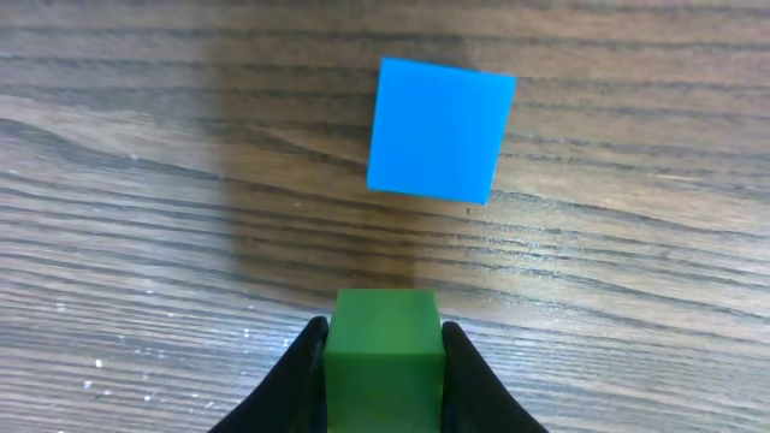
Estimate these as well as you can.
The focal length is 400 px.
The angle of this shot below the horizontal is 71 degrees.
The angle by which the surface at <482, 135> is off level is 6 degrees.
